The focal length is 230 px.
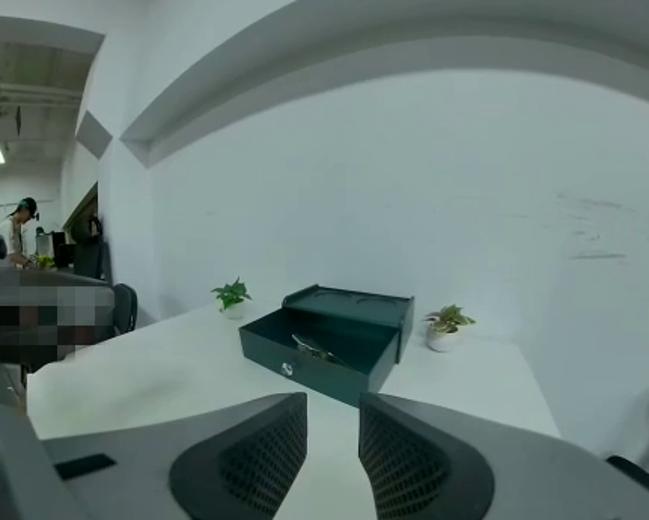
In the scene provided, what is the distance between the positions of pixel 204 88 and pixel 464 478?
1058mm

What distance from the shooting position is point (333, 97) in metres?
0.53

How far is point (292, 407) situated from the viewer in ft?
0.29

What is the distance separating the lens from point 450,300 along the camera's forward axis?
451mm

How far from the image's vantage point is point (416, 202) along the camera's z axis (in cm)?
47.0

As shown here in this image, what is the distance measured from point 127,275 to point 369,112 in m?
1.35

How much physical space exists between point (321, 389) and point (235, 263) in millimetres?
580

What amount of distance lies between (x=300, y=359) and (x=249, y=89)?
0.83 meters

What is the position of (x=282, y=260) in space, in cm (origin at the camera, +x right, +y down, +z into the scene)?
(-12.3, -0.1, 65.6)

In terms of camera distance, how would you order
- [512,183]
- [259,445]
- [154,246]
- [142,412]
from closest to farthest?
[259,445], [142,412], [512,183], [154,246]

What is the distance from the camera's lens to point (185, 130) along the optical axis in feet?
2.78

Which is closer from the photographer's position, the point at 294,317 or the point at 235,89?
the point at 294,317

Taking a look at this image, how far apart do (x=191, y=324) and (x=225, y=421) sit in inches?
21.91

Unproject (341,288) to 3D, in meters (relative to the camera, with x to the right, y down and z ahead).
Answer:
(0.042, 0.073, 0.575)

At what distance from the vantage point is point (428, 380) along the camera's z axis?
1.009 feet

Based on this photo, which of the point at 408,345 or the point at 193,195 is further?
the point at 193,195

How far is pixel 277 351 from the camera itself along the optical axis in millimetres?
329

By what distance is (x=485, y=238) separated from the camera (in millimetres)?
409

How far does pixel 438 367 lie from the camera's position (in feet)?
1.10

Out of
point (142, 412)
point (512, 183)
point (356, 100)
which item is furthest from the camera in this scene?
point (356, 100)

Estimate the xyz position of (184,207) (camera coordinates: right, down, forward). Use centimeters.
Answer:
(-59.7, -23.4, 88.4)

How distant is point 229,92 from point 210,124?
14.1 cm

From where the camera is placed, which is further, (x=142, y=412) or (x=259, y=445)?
(x=142, y=412)
